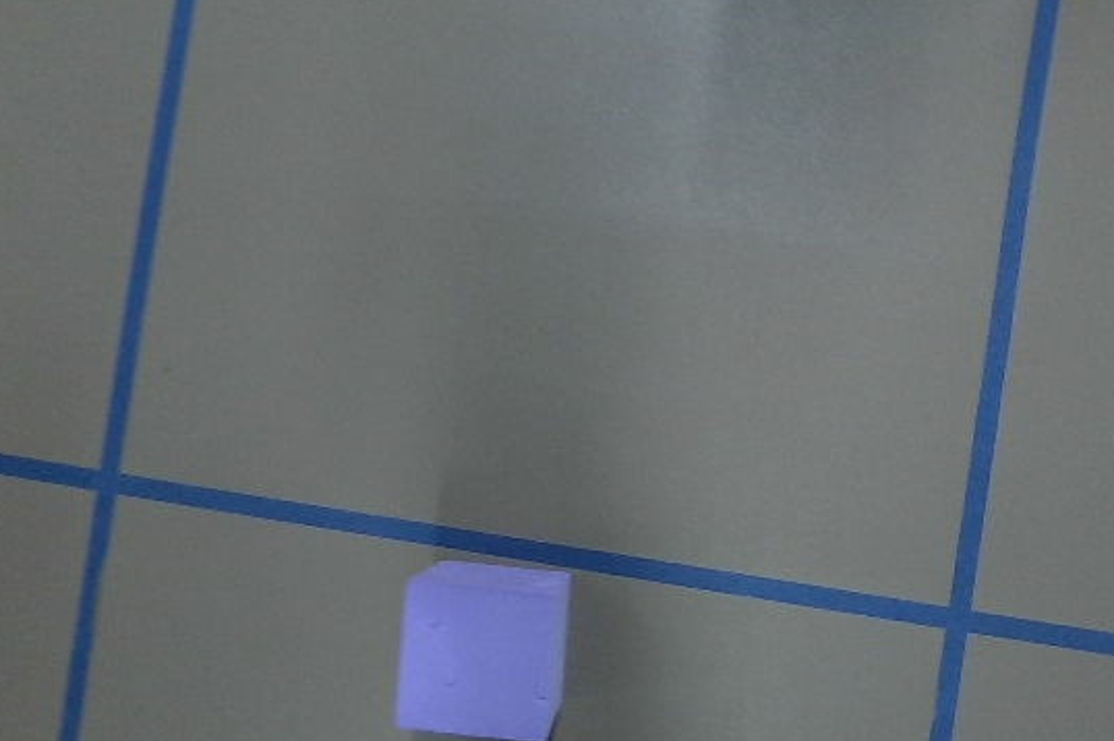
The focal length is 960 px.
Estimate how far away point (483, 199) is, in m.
0.481
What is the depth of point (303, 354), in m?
0.484
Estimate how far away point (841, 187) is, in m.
0.474
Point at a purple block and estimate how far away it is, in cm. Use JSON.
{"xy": [481, 626], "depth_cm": 39.6}
